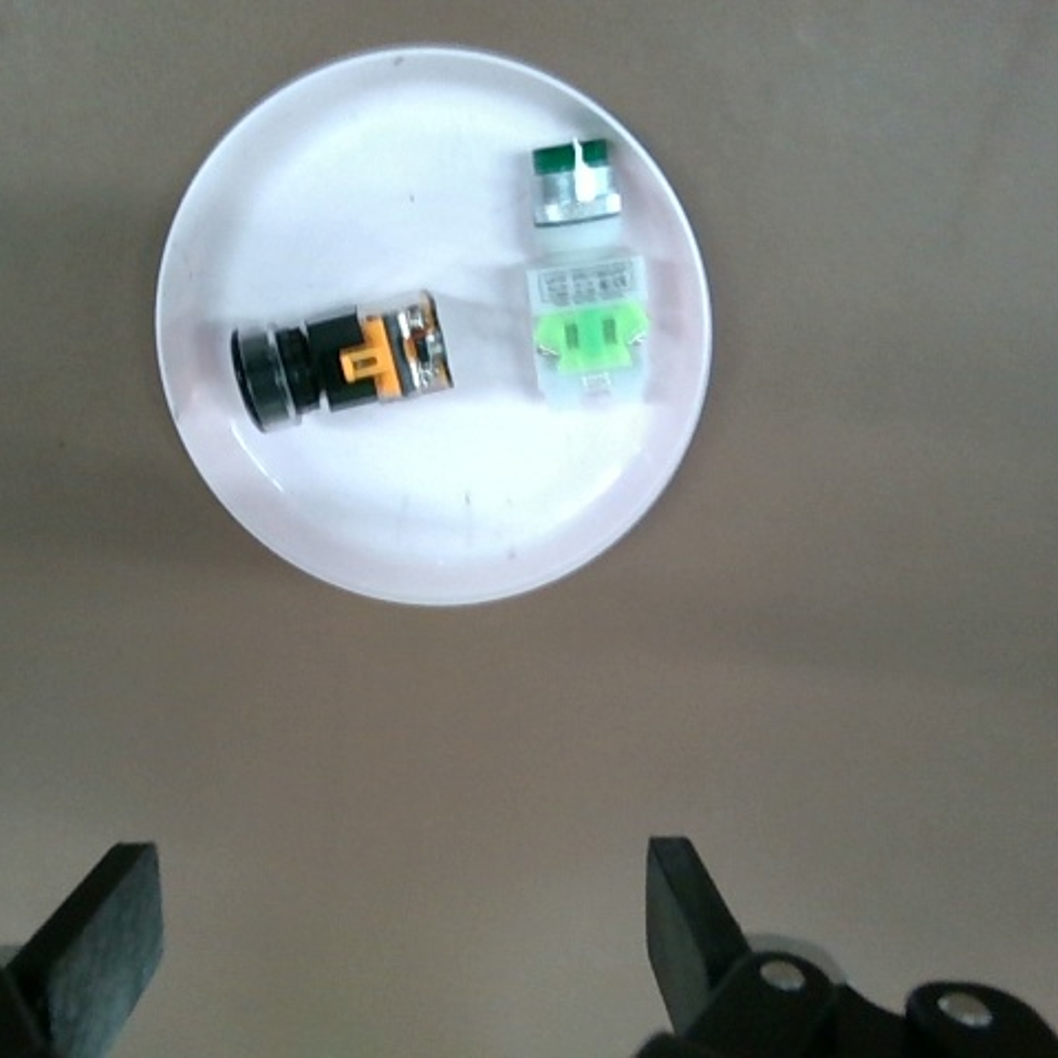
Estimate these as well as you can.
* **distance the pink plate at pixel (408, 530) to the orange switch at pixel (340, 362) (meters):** 0.081
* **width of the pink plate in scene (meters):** 0.184
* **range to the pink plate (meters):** 0.328
